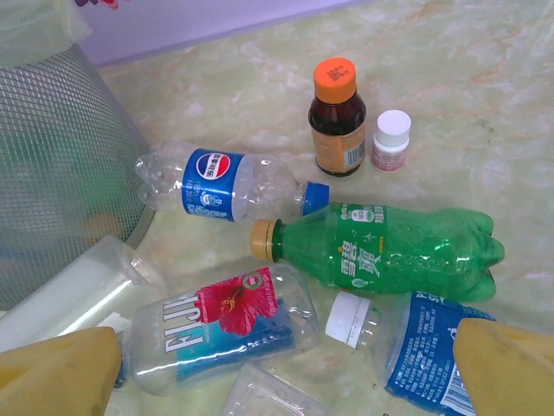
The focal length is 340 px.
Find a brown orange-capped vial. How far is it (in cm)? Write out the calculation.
Pixel: (338, 110)
Edge pixels: (308, 117), (364, 117)
Span in the image = 364 − 308 = 56 px
Real span ≈ 4.2 cm
Distance = focal length × real span / span in the image = 340 × 4.2 / 56 = 25.5 cm
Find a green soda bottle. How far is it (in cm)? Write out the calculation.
Pixel: (377, 249)
Edge pixels: (251, 244), (503, 257)
Span in the image = √((503 − 251)² + (257 − 244)²) = 252 px
Real span ≈ 15.8 cm
Distance = focal length × real span / span in the image = 340 × 15.8 / 252 = 21.3 cm
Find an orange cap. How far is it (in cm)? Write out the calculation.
Pixel: (335, 73)
Edge pixels: (333, 58), (336, 103)
Span in the image = √((336 − 333)² + (103 − 58)²) = 45 px
Real span ≈ 3.1 cm
Distance = focal length × real span / span in the image = 340 × 3.1 / 45 = 23.4 cm
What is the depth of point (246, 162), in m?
0.261
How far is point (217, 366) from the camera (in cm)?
20.7
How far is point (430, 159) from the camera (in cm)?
29.6
